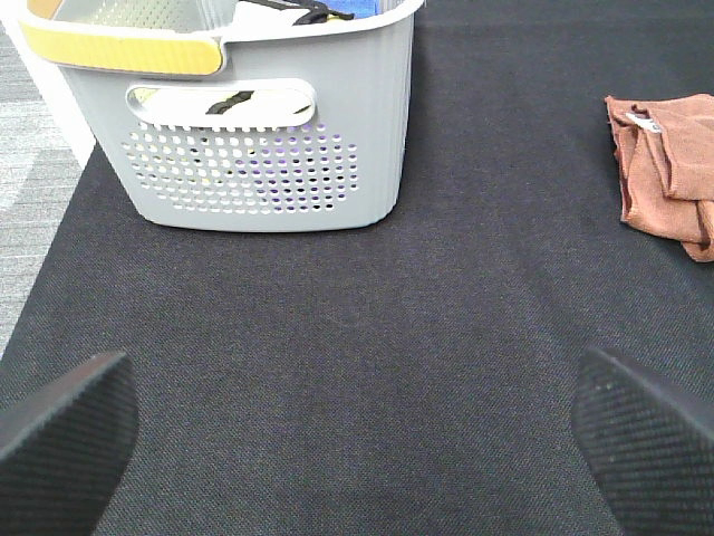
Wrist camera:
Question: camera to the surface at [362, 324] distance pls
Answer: Around 15.6 inches.

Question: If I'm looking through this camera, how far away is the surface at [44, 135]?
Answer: Somewhere near 60.7 inches.

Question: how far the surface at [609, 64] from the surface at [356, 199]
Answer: I'd say 13.8 inches.

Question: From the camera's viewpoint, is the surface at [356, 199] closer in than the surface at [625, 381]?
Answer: no

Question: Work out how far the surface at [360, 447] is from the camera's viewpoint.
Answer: Maybe 13.5 inches.

